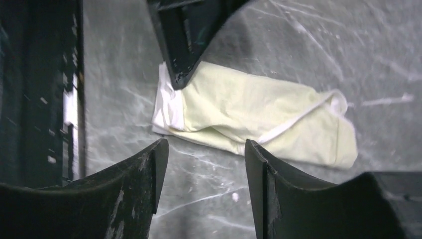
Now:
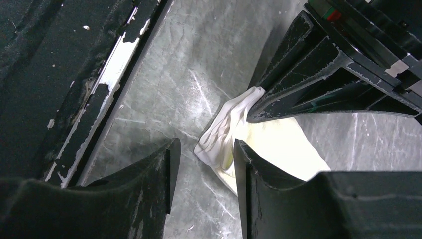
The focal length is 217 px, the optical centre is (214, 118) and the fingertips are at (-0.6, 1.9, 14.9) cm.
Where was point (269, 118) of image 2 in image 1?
[187, 75]
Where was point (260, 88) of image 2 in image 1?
[162, 62]
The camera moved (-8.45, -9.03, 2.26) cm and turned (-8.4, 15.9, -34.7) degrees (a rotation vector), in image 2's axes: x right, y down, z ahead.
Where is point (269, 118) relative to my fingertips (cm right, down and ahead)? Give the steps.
In image 1: (187, 75)
Lens distortion: small
Without the rotation = (187, 75) rotated by (8.4, -15.9, 34.7) degrees = (167, 11)
Shift in y = 11 - 118 = -107 px
Pixels from centre = 11 - 118 = -107 px
Depth = (focal length * move down - pixels from centre * move ahead) / shift = (217 * (-9.03) - (-107) * 2.26) / (-107) = (-1959.51 - (-241.82)) / (-107) = -1717.69 / (-107) = 16.1 cm
Right of the camera = (x - centre x) * depth / focal length = (269 - 214) * 16.1 / 217 = 4.1 cm
Down from the camera = (y - centre y) * depth / focal length = (118 - 118) * 16.1 / 217 = 0.0 cm
From the fingertips = (right, down, depth) - fingertips = (4.1, 0.0, 16.1) - (-0.6, 1.9, 14.9) = (4.7, -1.9, 1.2) cm
Between the fingers? no
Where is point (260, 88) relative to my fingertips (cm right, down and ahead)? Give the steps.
In image 1: (162, 62)
Lens distortion: small
Without the rotation = (162, 62) rotated by (8.4, -15.9, 34.7) degrees = (151, -21)
Shift in x = 151 - 260 = -109 px
Pixels from centre = 151 - 214 = -63 px
Depth = (focal length * move right - pixels from centre * move ahead) / shift = (217 * (-8.45) - (-63) * 2.26) / (-109) = (-1833.65 - (-142.38)) / (-109) = -1691.27 / (-109) = 15.5 cm
Right of the camera = (x - centre x) * depth / focal length = (260 - 214) * 15.5 / 217 = 3.3 cm
Down from the camera = (y - centre y) * depth / focal length = (88 - 118) * 15.5 / 217 = -2.1 cm
From the fingertips = (right, down, depth) - fingertips = (3.3, -2.1, 15.5) - (-0.6, 1.9, 14.9) = (3.9, -4.0, 0.6) cm
Between the fingers? no
